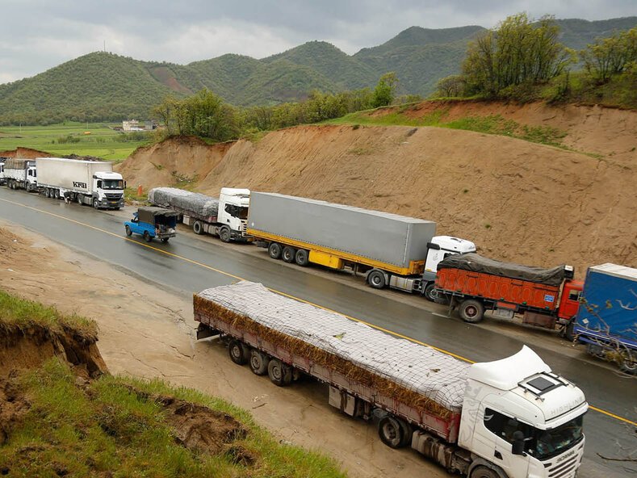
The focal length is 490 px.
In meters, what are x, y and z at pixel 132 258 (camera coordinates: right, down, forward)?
(-9.82, 1.04, 24.40)

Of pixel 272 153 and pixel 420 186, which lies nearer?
pixel 420 186

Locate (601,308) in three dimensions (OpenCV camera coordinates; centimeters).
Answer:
(869, 216, 1681)

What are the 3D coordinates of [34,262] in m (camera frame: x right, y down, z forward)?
(-13.52, 1.10, 21.40)

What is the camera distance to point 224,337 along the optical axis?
14.9 metres

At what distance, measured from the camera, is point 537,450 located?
959cm

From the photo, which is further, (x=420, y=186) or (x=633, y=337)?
(x=420, y=186)

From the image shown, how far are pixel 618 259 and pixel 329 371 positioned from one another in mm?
19352

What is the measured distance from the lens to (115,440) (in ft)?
20.9

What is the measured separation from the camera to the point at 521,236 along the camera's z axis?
94.3 feet

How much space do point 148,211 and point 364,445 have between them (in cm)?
2095

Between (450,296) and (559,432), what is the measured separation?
11.4 metres

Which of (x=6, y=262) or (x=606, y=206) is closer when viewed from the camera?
(x=6, y=262)

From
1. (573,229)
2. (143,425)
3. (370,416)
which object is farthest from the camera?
(573,229)

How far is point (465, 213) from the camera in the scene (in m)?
31.5

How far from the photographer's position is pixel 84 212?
35.9m

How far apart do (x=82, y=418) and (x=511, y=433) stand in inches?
302

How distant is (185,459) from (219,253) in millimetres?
21676

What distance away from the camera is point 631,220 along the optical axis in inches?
1065

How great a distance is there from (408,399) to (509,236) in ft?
66.7

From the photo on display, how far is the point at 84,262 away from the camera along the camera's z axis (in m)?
22.9

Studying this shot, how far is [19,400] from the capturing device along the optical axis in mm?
6470

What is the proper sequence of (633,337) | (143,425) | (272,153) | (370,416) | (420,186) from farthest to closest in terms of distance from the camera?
(272,153) → (420,186) → (633,337) → (370,416) → (143,425)
